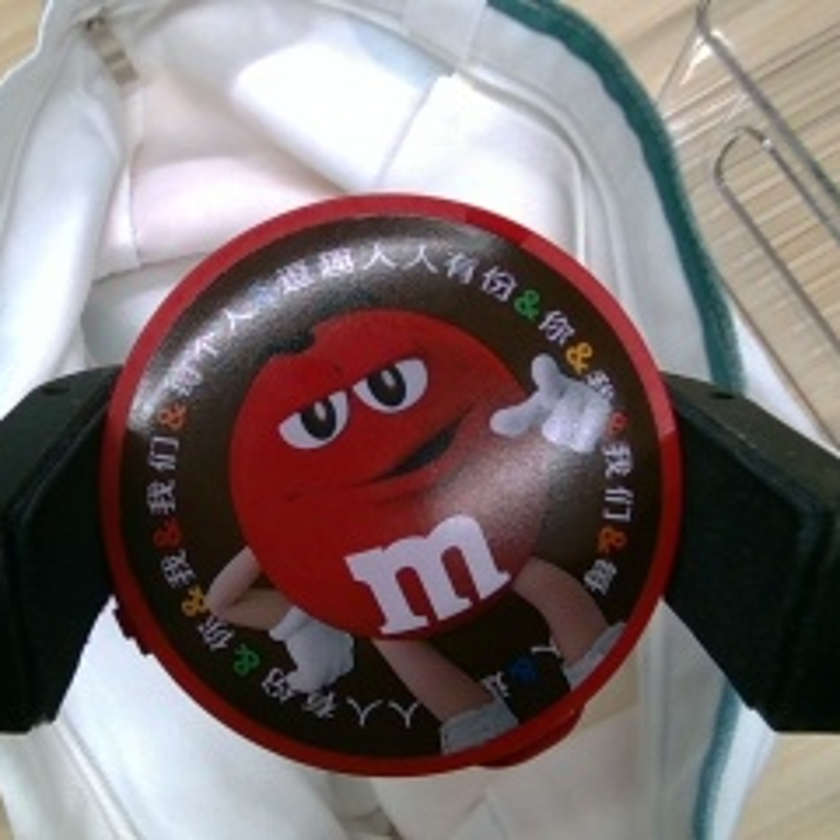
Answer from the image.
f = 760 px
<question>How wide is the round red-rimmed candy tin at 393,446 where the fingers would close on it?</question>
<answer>approximately 5.7 centimetres</answer>
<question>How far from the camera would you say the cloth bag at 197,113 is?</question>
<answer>approximately 28.7 centimetres</answer>
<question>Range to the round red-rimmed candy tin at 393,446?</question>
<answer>approximately 7.2 centimetres</answer>
